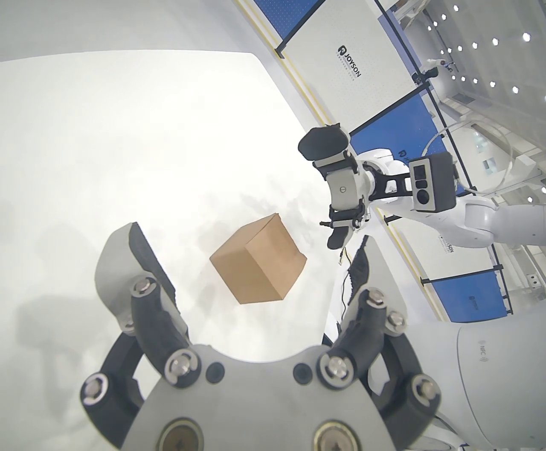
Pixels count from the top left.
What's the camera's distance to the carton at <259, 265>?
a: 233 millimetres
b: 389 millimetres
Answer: a
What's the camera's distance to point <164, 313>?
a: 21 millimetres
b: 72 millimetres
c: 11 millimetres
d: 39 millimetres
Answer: b
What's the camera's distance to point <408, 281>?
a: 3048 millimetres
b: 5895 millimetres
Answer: a
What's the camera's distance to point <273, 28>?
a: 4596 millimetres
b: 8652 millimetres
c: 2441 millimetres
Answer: c
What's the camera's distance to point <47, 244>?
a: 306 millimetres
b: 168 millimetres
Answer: b
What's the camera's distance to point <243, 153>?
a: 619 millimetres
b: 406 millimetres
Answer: b
